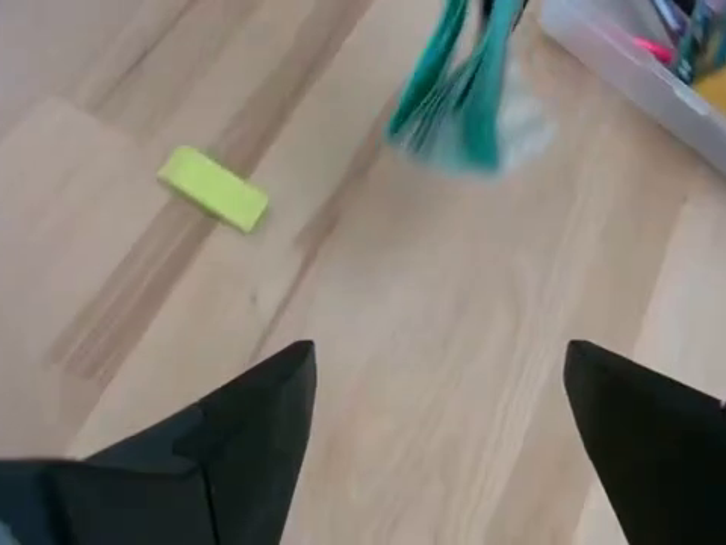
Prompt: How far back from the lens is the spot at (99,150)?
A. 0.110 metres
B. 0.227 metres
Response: B

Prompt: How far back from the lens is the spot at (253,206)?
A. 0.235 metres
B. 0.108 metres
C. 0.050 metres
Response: A

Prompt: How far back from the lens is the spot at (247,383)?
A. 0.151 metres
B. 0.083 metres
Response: B

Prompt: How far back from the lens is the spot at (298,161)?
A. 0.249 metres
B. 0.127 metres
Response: A

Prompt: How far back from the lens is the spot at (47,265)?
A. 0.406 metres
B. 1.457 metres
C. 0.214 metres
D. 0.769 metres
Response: C

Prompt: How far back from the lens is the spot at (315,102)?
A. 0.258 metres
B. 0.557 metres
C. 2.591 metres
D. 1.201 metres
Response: A

